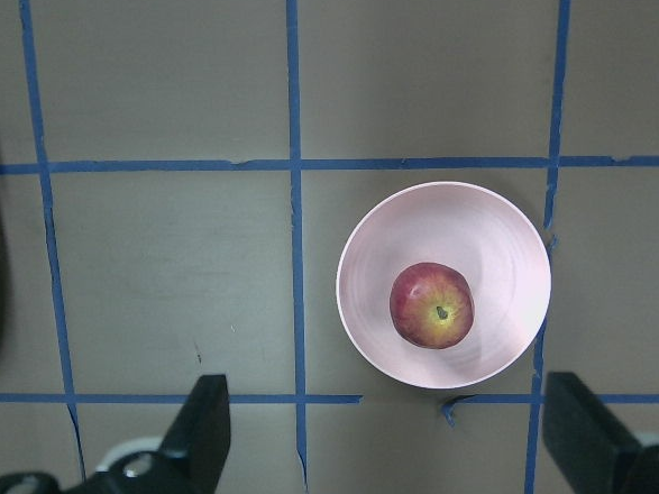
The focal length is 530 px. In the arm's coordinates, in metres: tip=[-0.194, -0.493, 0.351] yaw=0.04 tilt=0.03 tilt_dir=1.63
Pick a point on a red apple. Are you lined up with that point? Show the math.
Red apple: at (430, 305)
Spot straight below the gripper: (368, 239)
Offset right in the image: about 0.050 m
Offset up in the image: about -0.049 m
Image right, in the arm's axes = (cos(yaw), sin(yaw)) = (cos(0.04), sin(0.04)) = (0.999, 0.040)
Image up, in the arm's axes = (-sin(yaw), cos(yaw)) = (-0.040, 0.999)
Move = offset right * image right + offset up * image up = 0.050 * (0.999, 0.040) + (-0.049) * (-0.040, 0.999) = (0.052, -0.047) m
Goal = tip + move = (-0.194, -0.493) + (0.052, -0.047) = (-0.142, -0.540) m
Length of the move = sqrt(0.052^2 + (-0.047)^2) = 0.070 m
Lined up (within 0.02 m)? 0.070 >= 0.02, so no
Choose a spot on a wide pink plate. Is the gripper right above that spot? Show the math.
Wide pink plate: at (495, 232)
Spot straight below the gripper: (368, 239)
Offset right in the image: about 0.118 m
Offset up in the image: about 0.003 m
Image right, in the arm's axes = (cos(yaw), sin(yaw)) = (cos(0.04), sin(0.04)) = (0.999, 0.040)
Image up, in the arm's axes = (-sin(yaw), cos(yaw)) = (-0.040, 0.999)
Move = offset right * image right + offset up * image up = 0.118 * (0.999, 0.040) + 0.003 * (-0.040, 0.999) = (0.118, 0.008) m
Goal = tip + move = (-0.194, -0.493) + (0.118, 0.008) = (-0.076, -0.485) m
Length of the move = sqrt(0.118^2 + 0.008^2) = 0.118 m
Lined up (within 0.02 m)? 0.118 >= 0.02, so no
